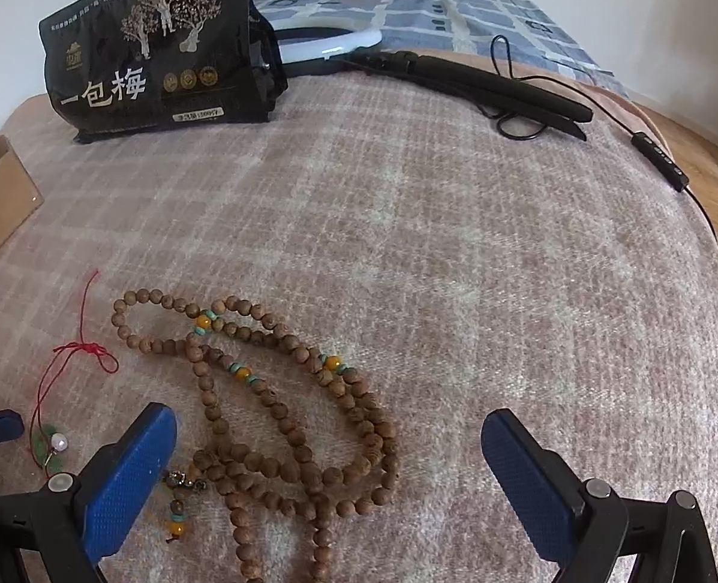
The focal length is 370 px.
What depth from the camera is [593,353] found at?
145 millimetres

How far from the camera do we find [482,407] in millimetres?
135

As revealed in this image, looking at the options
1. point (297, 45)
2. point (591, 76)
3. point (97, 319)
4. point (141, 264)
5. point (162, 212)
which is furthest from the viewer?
point (591, 76)

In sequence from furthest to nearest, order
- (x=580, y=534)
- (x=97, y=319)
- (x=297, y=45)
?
(x=297, y=45) → (x=97, y=319) → (x=580, y=534)

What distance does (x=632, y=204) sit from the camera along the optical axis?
0.207 m

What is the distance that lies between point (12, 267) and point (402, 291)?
28.1 centimetres

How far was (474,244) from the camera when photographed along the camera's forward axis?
18.3 centimetres

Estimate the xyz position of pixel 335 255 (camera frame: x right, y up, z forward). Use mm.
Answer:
(-12, 18, 180)

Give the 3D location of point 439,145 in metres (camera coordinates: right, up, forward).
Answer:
(0.058, 0.101, 0.238)

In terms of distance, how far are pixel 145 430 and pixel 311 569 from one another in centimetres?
7.3

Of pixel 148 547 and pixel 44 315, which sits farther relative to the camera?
pixel 44 315

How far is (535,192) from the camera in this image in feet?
0.688

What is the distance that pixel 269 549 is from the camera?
0.105m

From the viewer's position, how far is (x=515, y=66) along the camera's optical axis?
33.9 cm

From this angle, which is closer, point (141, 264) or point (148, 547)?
point (148, 547)

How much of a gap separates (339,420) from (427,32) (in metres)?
0.572

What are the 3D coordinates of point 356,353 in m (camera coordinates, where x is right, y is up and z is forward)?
(-0.001, -0.025, 0.150)

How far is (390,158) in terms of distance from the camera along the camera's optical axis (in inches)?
9.02

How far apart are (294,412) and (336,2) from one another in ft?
2.764

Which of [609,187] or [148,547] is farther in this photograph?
[609,187]

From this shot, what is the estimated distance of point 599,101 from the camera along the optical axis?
31.3 centimetres

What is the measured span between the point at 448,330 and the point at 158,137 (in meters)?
0.279

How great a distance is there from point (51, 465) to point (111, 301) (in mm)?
95
